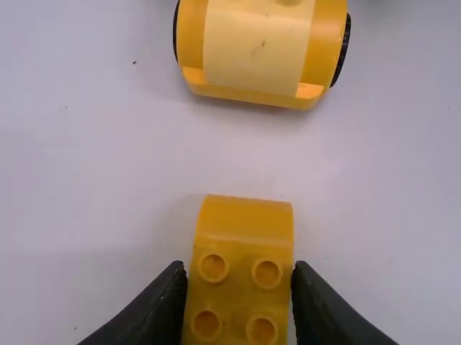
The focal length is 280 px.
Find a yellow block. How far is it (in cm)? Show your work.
Position in the image: (238, 305)
Endpoints: (190, 269), (289, 278)
Span in the image = √((289 - 190)² + (278 - 269)²) = 99 px
Real span ≈ 3.1 cm
Distance from the camera = focal length · real span / span in the image = 280 · 3.1 / 99 = 8.8 cm
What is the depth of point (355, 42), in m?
0.121
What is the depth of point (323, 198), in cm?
11.0
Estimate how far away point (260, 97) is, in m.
0.101
